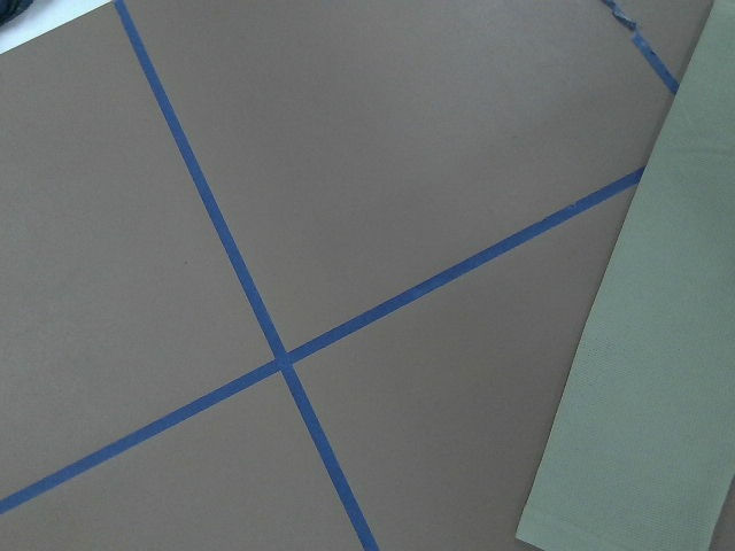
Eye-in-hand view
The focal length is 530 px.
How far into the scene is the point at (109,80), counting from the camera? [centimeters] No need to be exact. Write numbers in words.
fifty centimetres
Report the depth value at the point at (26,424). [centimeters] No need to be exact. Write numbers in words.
forty-two centimetres
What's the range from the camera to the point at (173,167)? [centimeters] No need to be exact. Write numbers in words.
forty-seven centimetres
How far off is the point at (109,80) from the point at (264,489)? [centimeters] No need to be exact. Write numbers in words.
forty centimetres
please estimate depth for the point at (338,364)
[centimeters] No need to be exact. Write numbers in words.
forty-two centimetres
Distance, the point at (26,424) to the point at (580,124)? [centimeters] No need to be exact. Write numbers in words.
fifty-two centimetres
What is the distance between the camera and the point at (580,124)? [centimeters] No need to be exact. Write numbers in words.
forty-six centimetres
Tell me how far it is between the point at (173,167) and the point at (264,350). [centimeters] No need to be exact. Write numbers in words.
nineteen centimetres
